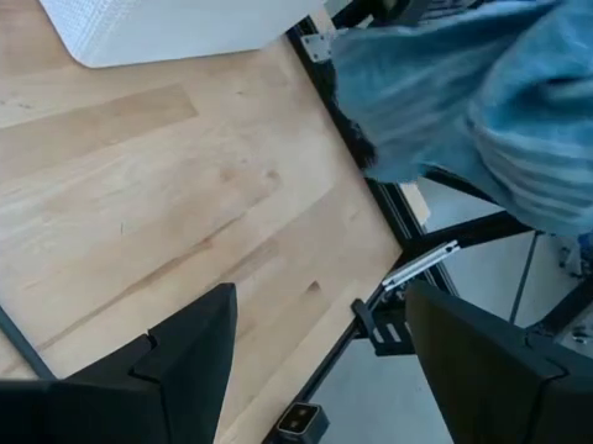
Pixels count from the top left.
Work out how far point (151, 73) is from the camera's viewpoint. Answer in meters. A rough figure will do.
0.49
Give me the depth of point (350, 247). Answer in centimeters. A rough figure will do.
68
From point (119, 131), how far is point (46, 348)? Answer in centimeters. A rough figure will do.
24
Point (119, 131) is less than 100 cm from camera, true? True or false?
true
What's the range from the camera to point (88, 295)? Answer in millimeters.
366
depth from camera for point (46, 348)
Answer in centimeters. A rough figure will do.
33
